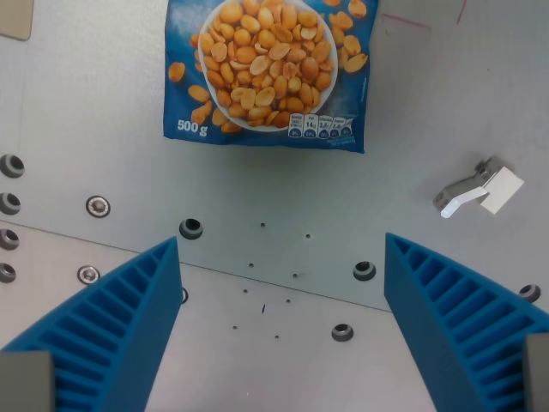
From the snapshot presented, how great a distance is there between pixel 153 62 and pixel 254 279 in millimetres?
185

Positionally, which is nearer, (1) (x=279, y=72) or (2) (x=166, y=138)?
(1) (x=279, y=72)

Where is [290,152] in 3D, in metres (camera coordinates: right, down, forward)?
(0.011, -0.048, 0.382)

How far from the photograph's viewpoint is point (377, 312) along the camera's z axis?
444 millimetres

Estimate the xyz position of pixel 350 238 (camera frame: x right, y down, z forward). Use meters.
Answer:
(0.059, 0.016, 0.413)

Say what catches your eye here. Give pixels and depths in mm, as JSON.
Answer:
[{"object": "blue peanut bag", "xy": [268, 69], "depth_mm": 329}, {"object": "white clip", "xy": [477, 190], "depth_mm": 377}]

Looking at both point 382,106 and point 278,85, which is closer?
point 278,85

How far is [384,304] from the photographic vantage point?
439 millimetres

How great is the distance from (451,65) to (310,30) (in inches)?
4.23

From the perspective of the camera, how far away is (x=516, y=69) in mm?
359

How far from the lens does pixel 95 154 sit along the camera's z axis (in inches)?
15.00

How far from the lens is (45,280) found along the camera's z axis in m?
0.42

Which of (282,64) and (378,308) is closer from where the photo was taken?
(282,64)

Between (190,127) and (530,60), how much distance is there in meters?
0.23

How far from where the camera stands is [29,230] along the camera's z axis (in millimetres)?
406

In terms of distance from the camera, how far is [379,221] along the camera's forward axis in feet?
1.33

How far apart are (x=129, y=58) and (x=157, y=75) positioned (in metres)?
0.02

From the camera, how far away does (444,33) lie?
34.9cm
